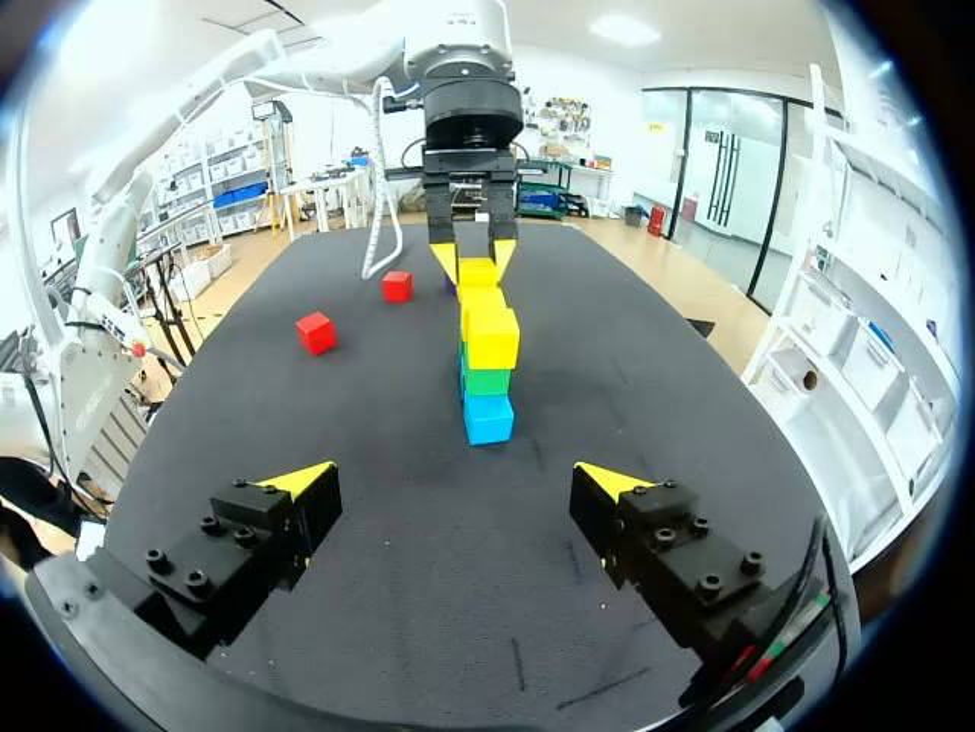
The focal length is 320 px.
In the comparison between the yellow cube at column 492, row 328 and the small red cube at column 398, row 282, the closer to the camera is the yellow cube.
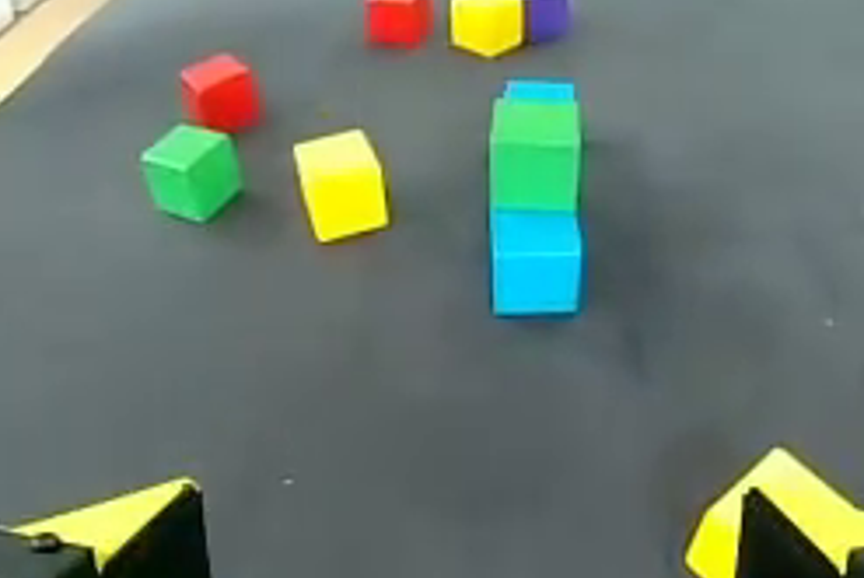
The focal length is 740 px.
In the comparison between the red cube at column 222, row 92 and the yellow cube at column 341, row 173, the closer to the camera is the yellow cube.
